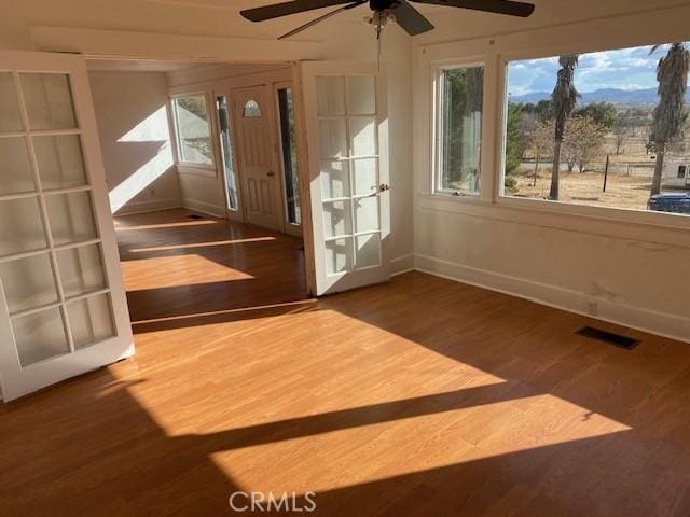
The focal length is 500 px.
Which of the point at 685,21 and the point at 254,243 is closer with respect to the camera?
the point at 685,21

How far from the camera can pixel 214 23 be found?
3773 mm

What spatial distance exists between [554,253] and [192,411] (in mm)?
3119

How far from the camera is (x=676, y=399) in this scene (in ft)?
9.65

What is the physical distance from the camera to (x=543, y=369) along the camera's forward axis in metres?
3.32

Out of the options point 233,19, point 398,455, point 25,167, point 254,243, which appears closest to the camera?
point 398,455

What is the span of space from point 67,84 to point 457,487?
3265 millimetres

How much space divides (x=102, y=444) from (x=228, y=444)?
2.28ft

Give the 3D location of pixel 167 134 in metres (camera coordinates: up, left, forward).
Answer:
(2.36, 3.36, 9.55)

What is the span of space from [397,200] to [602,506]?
354cm

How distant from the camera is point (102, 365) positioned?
3.60 metres

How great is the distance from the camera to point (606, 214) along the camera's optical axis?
12.8 ft

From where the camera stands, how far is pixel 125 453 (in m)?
2.66

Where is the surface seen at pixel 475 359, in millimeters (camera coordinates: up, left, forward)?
(-700, -910, 3504)

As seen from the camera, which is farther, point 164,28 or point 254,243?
point 254,243

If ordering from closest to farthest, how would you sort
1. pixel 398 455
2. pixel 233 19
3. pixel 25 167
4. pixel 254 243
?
pixel 398 455
pixel 25 167
pixel 233 19
pixel 254 243

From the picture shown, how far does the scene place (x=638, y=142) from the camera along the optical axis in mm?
3734

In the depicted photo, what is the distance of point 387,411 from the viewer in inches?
115

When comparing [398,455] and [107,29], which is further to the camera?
[107,29]

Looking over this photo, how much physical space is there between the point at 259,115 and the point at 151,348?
14.9ft

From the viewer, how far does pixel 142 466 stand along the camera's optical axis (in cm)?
255

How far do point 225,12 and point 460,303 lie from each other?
10.0ft

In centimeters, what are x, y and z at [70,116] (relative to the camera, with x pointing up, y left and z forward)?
(91, 176, 324)
